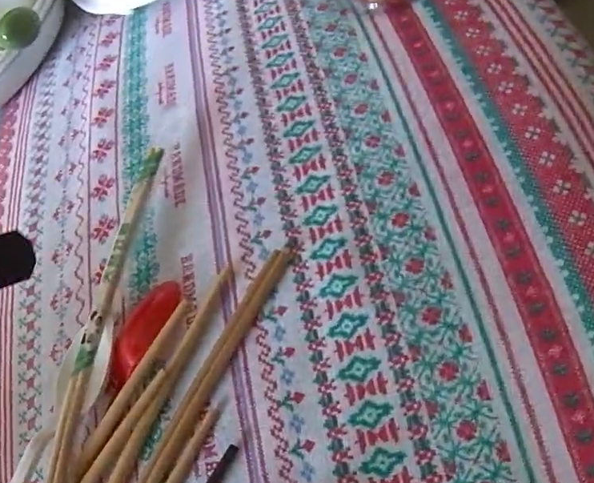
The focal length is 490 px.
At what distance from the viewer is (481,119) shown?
0.801ft

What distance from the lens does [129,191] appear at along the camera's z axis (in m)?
0.32

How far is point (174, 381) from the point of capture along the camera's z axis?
24.6 centimetres

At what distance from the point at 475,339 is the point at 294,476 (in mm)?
83

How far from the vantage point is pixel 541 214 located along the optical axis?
21.0 cm

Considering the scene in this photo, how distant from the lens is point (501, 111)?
0.793 feet

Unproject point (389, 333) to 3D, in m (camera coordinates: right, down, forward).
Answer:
(0.034, 0.034, 0.216)

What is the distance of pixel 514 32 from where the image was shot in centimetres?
26.2

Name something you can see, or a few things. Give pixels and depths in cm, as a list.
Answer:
- bench (505,377): 18.8 cm
- bamboo chopsticks (207,374): 23.8 cm

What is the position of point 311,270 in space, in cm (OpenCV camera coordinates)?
(0.6, 1.2, 24.5)

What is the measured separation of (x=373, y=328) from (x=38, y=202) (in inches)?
9.61

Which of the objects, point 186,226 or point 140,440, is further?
point 186,226

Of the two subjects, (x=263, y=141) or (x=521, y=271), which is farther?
(x=263, y=141)

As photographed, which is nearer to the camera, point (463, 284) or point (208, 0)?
point (463, 284)

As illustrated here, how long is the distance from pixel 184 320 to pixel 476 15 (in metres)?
0.21

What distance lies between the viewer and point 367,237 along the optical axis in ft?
0.79

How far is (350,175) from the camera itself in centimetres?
26.0

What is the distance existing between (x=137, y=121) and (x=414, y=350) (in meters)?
0.23
